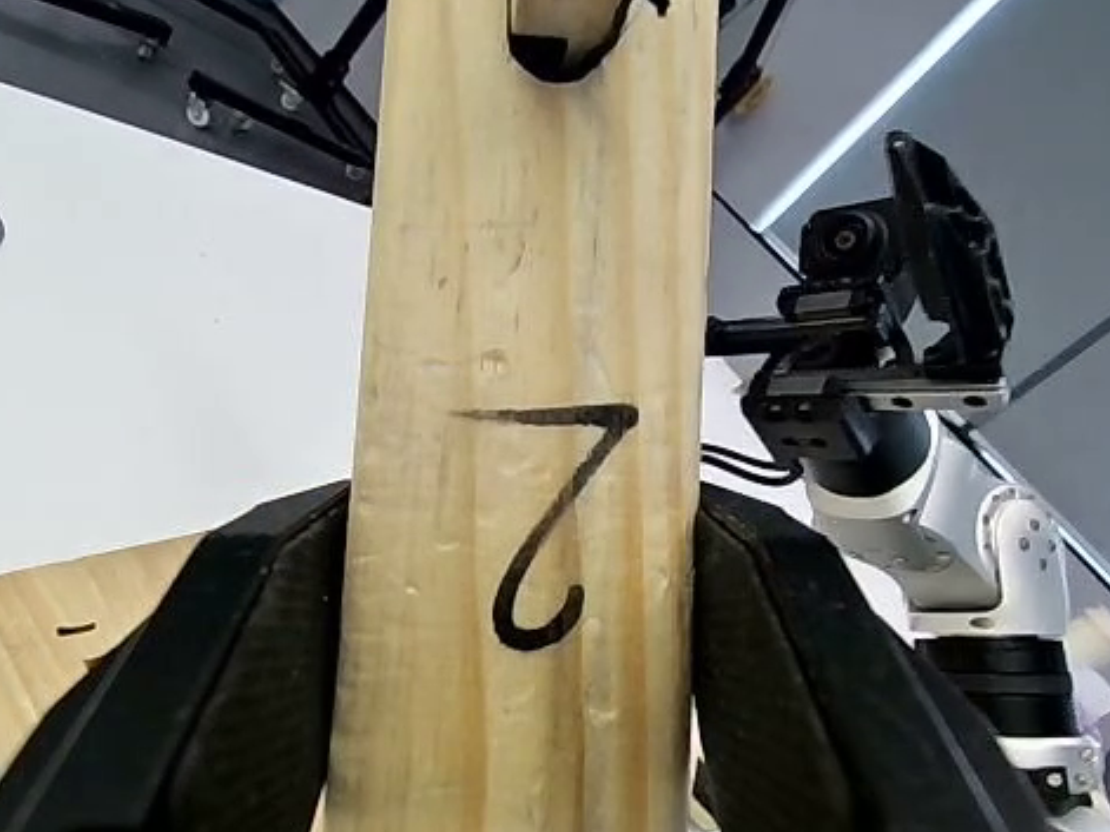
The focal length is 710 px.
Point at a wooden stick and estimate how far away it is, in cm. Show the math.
Position in the image: (505, 795)
Edges: (364, 381), (698, 393)
Apparent size = √((698 - 364)² + (393 - 381)²) = 334 px
Real size ≈ 3.9 cm
Depth = focal length × real size / apparent size = 710 × 3.9 / 334 = 8.3 cm
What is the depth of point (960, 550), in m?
0.290
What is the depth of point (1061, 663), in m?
0.316
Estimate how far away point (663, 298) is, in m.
0.082
